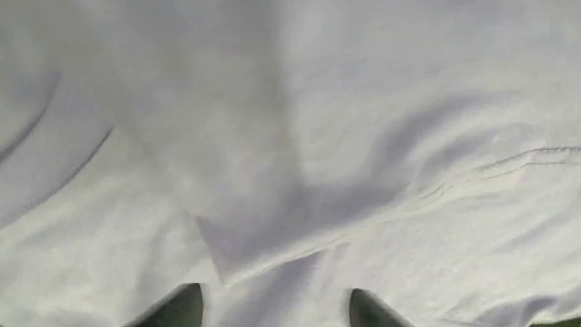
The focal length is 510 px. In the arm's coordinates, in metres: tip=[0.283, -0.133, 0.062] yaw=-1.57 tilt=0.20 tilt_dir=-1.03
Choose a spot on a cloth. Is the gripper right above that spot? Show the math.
Cloth: pixel (284, 113)
Spot straight below the gripper: (253, 189)
Offset right in the image: about 0.011 m
Offset up in the image: about 0.031 m
Image right, in the arm's axes = (cos(yaw), sin(yaw)) = (cos(-1.57), sin(-1.57)) = (0.001, -1.000)
Image up, in the arm's axes = (-sin(yaw), cos(yaw)) = (1.000, 0.001)
Move = offset right * image right + offset up * image up = 0.011 * (0.001, -1.000) + 0.031 * (1.000, 0.001) = (0.031, -0.011) m
Goal = tip + move = (0.283, -0.133) + (0.031, -0.011) = (0.314, -0.144) m
Length of the move = sqrt(0.031^2 + (-0.011)^2) = 0.033 m
Lined up (within 0.02 m)? 0.033 >= 0.02, so no
